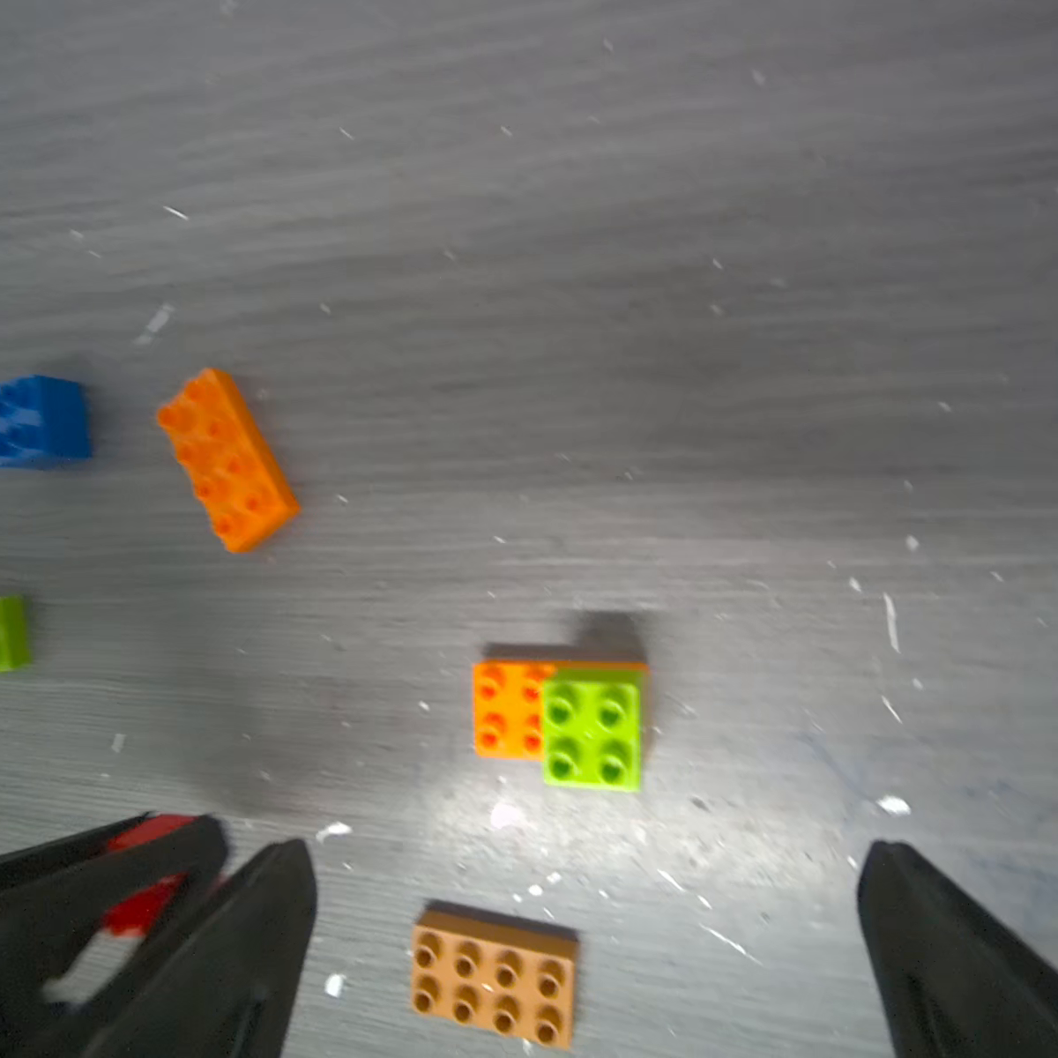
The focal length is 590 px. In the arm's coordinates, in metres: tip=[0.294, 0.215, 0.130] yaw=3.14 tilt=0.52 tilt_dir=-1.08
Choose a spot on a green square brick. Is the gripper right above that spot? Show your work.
Green square brick: at (594, 728)
Spot straight below the gripper: (695, 686)
Gap right in the picture ≈ -0.028 m
Gap up in the picture ≈ -0.008 m
Picture right, in the arm's axes = (cos(yaw), sin(yaw)) = (cos(3.14), sin(3.14)) = (-1.000, 0.002)
Picture up, in the arm's axes = (-sin(yaw), cos(yaw)) = (-0.002, -1.000)
Move = gap right × picture right + gap up × picture up = -0.028 × (-1.000, 0.002) + (-0.008) × (-0.002, -1.000) = (0.028, 0.008) m
Goal = tip + move = (0.294, 0.215) + (0.028, 0.008) = (0.322, 0.223) m
Distance to move = √(0.028² + 0.008²) = 0.029 m
Lined up (within 0.02 m)? 0.029 ≥ 0.02, so no
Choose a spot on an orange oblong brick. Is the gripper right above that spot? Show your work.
Orange oblong brick: at (228, 459)
Spot straight below the gripper: (695, 686)
Gap right in the picture ≈ -0.181 m
Gap up in the picture ≈ 0.075 m
Picture right, in the arm's axes = (cos(yaw), sin(yaw)) = (cos(3.14), sin(3.14)) = (-1.000, 0.002)
Picture up, in the arm's axes = (-sin(yaw), cos(yaw)) = (-0.002, -1.000)
Move = gap right × picture right + gap up × picture up = -0.181 × (-1.000, 0.002) + 0.075 × (-0.002, -1.000) = (0.181, -0.075) m
Goal = tip + move = (0.294, 0.215) + (0.181, -0.075) = (0.475, 0.140) m
Distance to move = √(0.181² + (-0.075)²) = 0.196 m
Lined up (within 0.02 m)? 0.196 ≥ 0.02, so no
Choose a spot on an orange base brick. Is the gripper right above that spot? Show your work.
Orange base brick: at (506, 711)
Spot straight below the gripper: (695, 686)
Gap right in the picture ≈ -0.066 m
Gap up in the picture ≈ -0.010 m
Picture right, in the arm's axes = (cos(yaw), sin(yaw)) = (cos(3.14), sin(3.14)) = (-1.000, 0.002)
Picture up, in the arm's axes = (-sin(yaw), cos(yaw)) = (-0.002, -1.000)
Move = gap right × picture right + gap up × picture up = -0.066 × (-1.000, 0.002) + (-0.010) × (-0.002, -1.000) = (0.066, 0.010) m
Goal = tip + move = (0.294, 0.215) + (0.066, 0.010) = (0.360, 0.225) m
Distance to move = √(0.066² + 0.010²) = 0.067 m
Lined up (within 0.02 m)? 0.067 ≥ 0.02, so no
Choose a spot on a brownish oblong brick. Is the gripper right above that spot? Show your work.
Brownish oblong brick: at (495, 975)
Spot straight below the gripper: (695, 686)
Gap right in the picture ≈ -0.071 m
Gap up in the picture ≈ -0.102 m
Picture right, in the arm's axes = (cos(yaw), sin(yaw)) = (cos(3.14), sin(3.14)) = (-1.000, 0.002)
Picture up, in the arm's axes = (-sin(yaw), cos(yaw)) = (-0.002, -1.000)
Move = gap right × picture right + gap up × picture up = -0.071 × (-1.000, 0.002) + (-0.102) × (-0.002, -1.000) = (0.071, 0.102) m
Goal = tip + move = (0.294, 0.215) + (0.071, 0.102) = (0.365, 0.317) m
Distance to move = √(0.071² + 0.102²) = 0.124 m
Lined up (within 0.02 m)? 0.124 ≥ 0.02, so no
